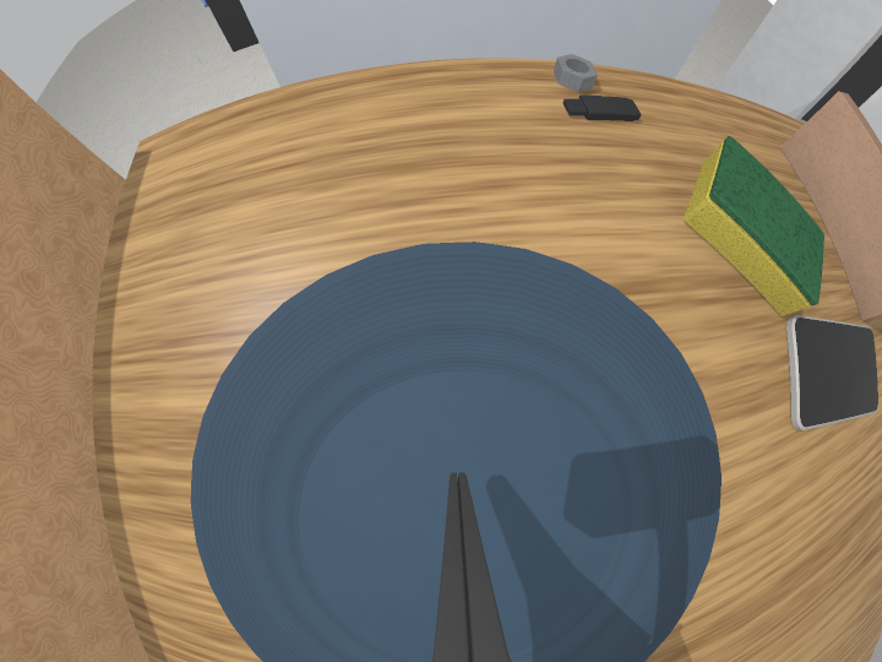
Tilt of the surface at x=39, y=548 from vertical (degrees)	0 deg
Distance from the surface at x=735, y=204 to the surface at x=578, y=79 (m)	0.13 m
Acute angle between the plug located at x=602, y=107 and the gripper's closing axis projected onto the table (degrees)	12 deg
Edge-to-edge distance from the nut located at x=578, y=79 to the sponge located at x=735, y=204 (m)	0.09 m
